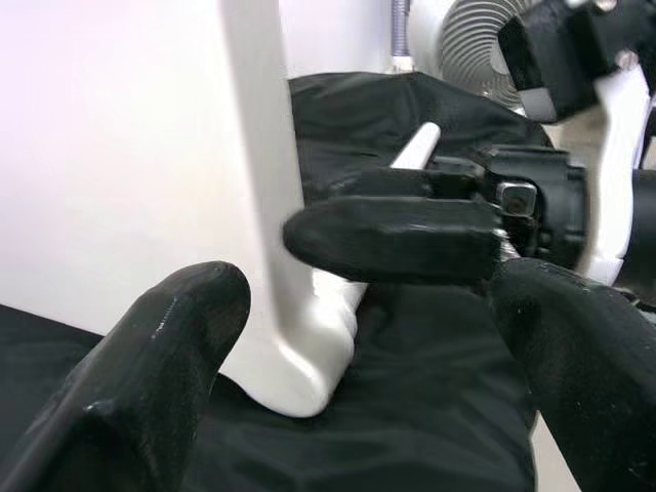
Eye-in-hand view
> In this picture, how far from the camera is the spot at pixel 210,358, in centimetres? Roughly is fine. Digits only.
8
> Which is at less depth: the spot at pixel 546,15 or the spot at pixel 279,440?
spot at pixel 546,15
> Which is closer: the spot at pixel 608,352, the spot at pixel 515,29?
spot at pixel 608,352
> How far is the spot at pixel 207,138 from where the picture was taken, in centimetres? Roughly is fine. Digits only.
13
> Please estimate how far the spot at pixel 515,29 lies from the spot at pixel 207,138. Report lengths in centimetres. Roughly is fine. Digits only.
10
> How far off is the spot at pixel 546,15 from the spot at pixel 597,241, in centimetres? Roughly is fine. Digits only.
7
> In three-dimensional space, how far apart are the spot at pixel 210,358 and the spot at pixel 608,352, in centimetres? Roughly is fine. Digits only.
7
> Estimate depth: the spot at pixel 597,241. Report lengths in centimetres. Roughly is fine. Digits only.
12
